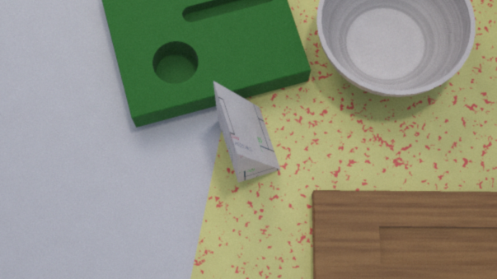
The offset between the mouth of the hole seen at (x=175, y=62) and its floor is 0.018 meters.
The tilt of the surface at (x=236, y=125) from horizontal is 67°.
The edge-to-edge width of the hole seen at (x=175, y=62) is 0.031 meters.
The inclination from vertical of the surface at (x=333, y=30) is 40°.
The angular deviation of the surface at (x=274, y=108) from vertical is 90°.
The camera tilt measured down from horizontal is 73°.
